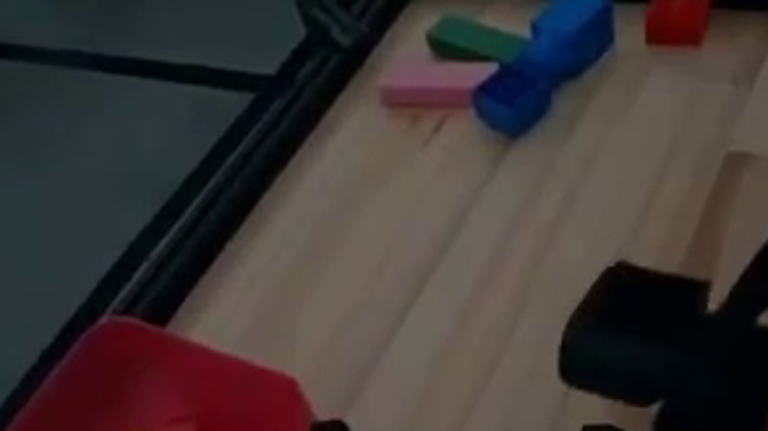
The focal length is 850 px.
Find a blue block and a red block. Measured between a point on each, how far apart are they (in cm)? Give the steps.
Blue block: at (513, 95), depth ≈ 47.8 cm
Red block: at (675, 22), depth ≈ 48.7 cm
Difference in the image plane ≈ 10.5 cm
Depth difference = 48.7 - 47.8 = 0.9 cm
Straight-line distance = sqrt(difference in the image plane^2 + depth difference^2) = sqrt(10.5^2 + 0.9^2) = 10.5 cm
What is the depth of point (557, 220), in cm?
43.7
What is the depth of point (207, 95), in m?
2.146
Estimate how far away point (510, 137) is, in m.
0.486
